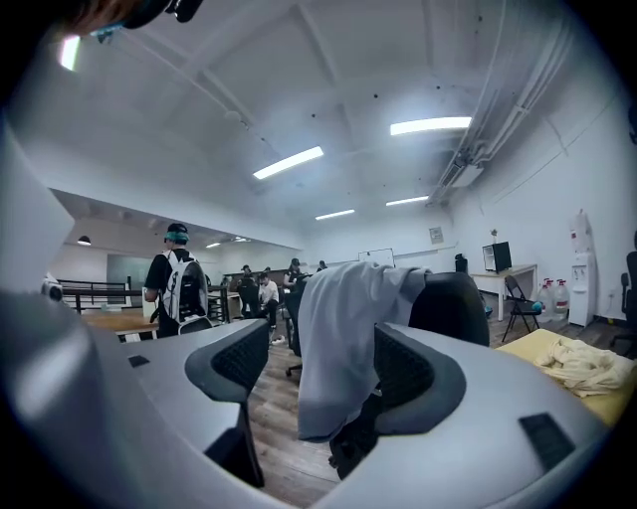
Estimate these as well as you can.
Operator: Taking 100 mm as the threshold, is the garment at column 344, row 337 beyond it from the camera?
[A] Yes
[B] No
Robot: A
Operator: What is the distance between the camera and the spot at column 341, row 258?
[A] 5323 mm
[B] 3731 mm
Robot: A
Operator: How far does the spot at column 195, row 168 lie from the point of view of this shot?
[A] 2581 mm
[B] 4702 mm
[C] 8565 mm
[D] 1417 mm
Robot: A
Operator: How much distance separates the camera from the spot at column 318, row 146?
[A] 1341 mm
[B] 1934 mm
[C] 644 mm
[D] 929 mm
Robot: B
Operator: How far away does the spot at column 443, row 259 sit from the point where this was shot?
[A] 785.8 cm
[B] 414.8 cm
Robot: B
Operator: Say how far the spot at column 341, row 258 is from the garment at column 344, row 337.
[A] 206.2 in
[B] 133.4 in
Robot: A
